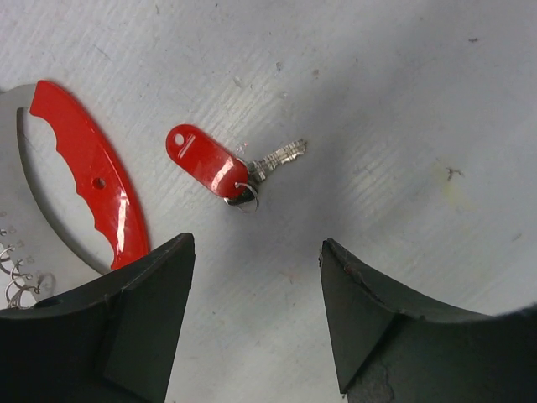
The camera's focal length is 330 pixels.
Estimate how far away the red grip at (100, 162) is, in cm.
19.2
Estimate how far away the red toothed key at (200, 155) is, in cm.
17.2
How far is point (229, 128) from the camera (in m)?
0.170
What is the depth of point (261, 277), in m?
0.193
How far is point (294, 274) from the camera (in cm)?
19.0
